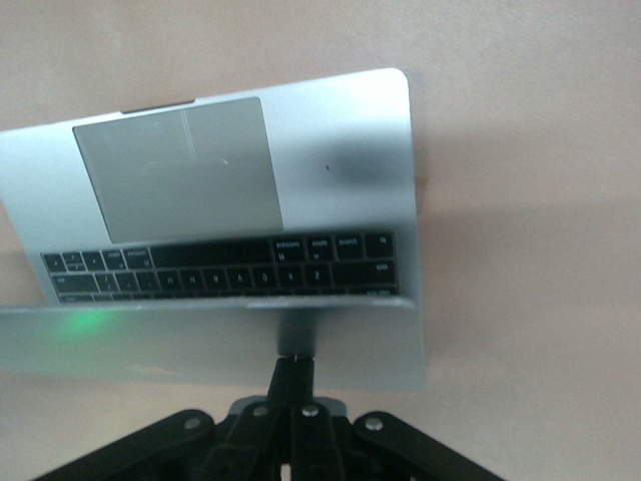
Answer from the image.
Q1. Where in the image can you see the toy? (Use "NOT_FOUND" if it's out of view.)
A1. NOT_FOUND

